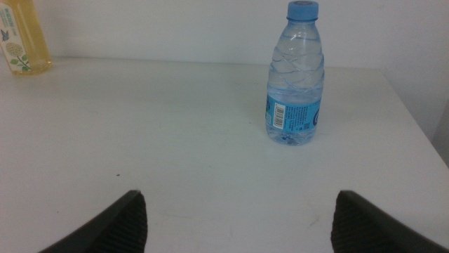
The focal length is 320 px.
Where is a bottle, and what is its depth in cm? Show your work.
Pixel: (297, 70)
Edge pixels: (269, 69), (323, 76)
Span in the image = √((323 - 269)² + (76 - 69)²) = 54 px
True span ≈ 5.9 cm
Depth = focal length · true span / span in the image = 320 · 5.9 / 54 = 35.0 cm
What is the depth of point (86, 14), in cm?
62.5
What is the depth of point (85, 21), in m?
0.633
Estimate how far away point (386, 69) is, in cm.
60.3
